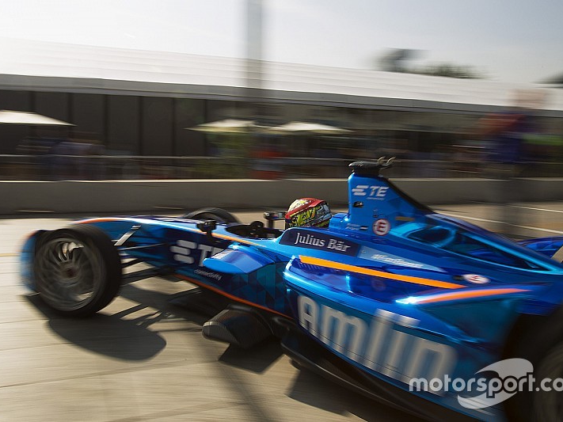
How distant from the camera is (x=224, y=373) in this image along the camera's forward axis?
335 centimetres

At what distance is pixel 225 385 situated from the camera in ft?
10.4

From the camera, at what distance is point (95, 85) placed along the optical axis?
671 inches

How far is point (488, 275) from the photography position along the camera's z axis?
10.6ft

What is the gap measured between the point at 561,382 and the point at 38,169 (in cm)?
1052

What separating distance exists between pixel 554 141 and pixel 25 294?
717 inches

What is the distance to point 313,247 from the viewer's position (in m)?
3.81

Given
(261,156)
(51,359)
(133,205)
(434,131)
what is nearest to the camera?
(51,359)

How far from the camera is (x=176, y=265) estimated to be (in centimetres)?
454

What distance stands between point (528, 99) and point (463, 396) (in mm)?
4167

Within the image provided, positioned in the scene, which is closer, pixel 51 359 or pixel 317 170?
pixel 51 359

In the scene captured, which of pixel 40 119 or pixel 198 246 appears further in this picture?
pixel 40 119

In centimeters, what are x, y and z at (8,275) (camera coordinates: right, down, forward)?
(-277, 66, 544)

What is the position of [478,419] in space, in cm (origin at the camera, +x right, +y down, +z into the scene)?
(89, 94, 242)

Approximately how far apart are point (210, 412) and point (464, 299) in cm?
143

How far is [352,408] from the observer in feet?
9.73

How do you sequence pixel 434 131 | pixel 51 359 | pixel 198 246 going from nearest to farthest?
pixel 51 359 < pixel 198 246 < pixel 434 131

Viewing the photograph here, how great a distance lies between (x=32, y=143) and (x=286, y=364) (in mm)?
13994

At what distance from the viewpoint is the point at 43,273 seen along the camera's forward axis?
4400mm

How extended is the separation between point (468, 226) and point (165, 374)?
219 centimetres

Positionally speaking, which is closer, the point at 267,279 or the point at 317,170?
the point at 267,279

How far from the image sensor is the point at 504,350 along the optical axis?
2429 millimetres

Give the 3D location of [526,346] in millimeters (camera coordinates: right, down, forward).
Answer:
(1071, 593, 2349)
